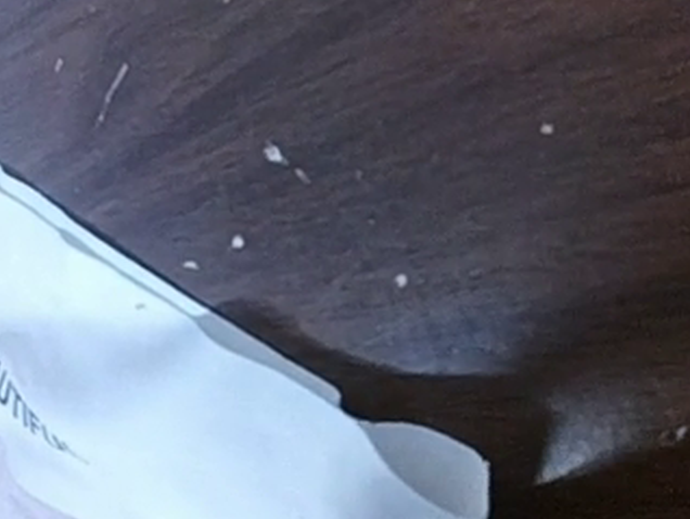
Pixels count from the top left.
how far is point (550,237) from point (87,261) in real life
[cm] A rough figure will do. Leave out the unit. 9
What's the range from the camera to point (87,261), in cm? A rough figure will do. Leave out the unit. 14
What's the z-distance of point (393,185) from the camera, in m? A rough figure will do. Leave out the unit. 0.09
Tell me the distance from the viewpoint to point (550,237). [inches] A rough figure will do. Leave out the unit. 3
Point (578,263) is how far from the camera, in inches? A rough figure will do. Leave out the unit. 3
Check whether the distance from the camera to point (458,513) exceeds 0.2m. no
